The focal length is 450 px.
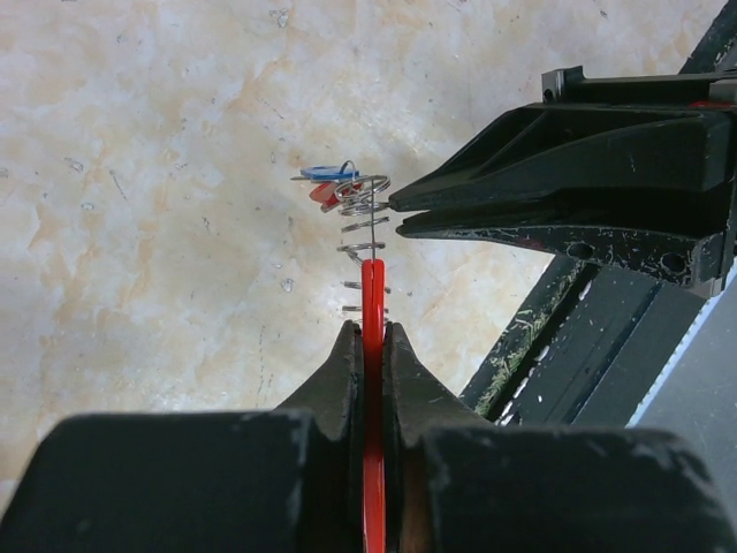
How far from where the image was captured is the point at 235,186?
29.1cm

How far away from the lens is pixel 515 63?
1.081 feet

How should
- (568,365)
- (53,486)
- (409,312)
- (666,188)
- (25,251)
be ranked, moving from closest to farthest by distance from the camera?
(53,486)
(666,188)
(25,251)
(409,312)
(568,365)

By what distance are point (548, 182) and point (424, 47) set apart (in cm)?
18.8

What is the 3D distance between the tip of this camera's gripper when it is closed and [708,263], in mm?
118

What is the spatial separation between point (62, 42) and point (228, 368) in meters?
0.22

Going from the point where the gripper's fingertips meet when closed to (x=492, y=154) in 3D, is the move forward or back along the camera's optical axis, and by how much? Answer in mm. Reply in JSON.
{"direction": "forward", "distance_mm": 65}

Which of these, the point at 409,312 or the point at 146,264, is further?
the point at 409,312

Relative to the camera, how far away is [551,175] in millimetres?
170

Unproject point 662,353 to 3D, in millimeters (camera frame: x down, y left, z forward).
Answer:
(68, -259, 401)

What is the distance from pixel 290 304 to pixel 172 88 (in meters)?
0.15

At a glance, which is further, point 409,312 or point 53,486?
point 409,312

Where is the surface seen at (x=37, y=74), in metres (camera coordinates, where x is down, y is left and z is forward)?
(-0.115, 0.192, 0.253)

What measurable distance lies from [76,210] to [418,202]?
0.695 feet

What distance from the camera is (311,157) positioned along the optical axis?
301mm

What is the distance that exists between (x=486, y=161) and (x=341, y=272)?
0.487ft

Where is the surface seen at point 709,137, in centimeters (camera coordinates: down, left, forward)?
(-4.2, -10.2, 13.5)

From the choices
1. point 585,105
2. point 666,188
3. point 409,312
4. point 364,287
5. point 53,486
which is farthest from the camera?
point 409,312

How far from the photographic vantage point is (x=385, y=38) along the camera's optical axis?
0.990ft

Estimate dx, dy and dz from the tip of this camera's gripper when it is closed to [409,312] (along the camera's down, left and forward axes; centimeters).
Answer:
(0.7, -2.5, 18.8)

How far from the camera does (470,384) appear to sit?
37.5 centimetres

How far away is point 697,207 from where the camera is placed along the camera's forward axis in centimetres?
15.5

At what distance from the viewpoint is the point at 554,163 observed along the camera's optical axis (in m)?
0.17

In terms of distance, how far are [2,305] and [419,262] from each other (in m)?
0.27

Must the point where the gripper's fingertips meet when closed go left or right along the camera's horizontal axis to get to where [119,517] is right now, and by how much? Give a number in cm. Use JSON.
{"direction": "left", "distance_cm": 1.8}

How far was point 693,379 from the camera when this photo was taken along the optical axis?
1.366 feet

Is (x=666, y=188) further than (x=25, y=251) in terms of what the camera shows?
No
